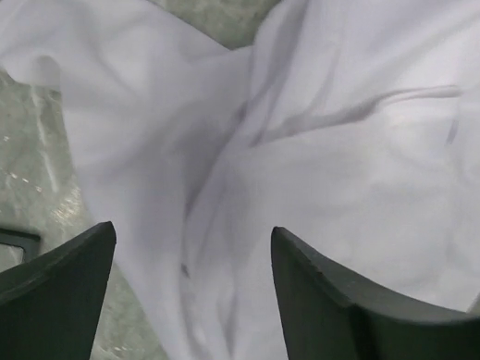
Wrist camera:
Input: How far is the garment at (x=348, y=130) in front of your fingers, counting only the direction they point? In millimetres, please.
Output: 96
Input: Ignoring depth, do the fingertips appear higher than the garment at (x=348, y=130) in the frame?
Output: no
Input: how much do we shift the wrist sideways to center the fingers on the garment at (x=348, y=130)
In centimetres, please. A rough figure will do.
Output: right by 10
